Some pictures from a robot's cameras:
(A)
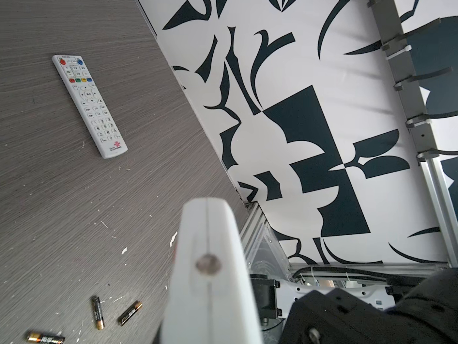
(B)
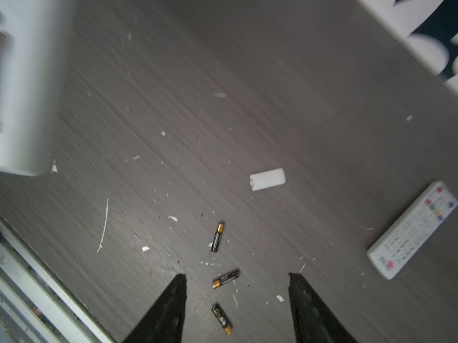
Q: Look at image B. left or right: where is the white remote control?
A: right
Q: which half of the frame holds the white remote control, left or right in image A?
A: left
